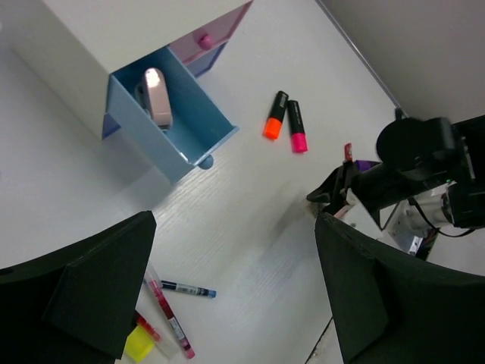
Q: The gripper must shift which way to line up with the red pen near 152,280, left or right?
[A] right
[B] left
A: B
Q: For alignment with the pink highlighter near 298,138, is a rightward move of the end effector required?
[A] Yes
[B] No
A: A
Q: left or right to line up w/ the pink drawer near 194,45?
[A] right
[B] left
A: B
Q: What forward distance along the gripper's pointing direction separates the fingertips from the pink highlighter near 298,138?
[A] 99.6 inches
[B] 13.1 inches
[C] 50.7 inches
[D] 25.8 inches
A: B
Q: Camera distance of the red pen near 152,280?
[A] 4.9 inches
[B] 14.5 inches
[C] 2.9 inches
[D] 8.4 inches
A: B
